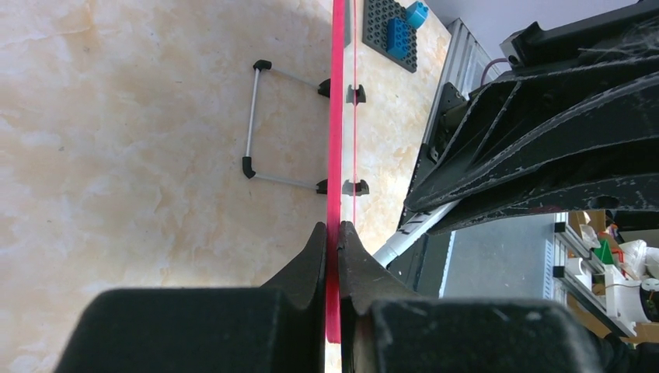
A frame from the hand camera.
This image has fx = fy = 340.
Question: How far are the spot at pixel (210,200) and the spot at pixel (557,122) from each other (cm)? Return JSON.
Answer: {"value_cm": 32.5}

Question: From the camera's point of view, is the spot at pixel (78,221) or the spot at pixel (557,122) farther away? Return JSON.
Answer: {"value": "spot at pixel (78,221)"}

Question: Which has the larger depth value, the spot at pixel (496,149) or the spot at pixel (302,27)? Return JSON.
Answer: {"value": "spot at pixel (302,27)"}

